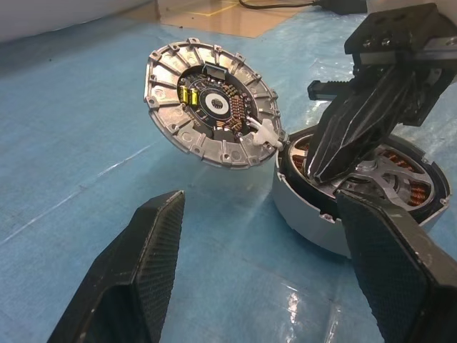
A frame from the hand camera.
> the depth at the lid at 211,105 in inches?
6.7 in
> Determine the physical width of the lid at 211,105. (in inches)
3.5 in
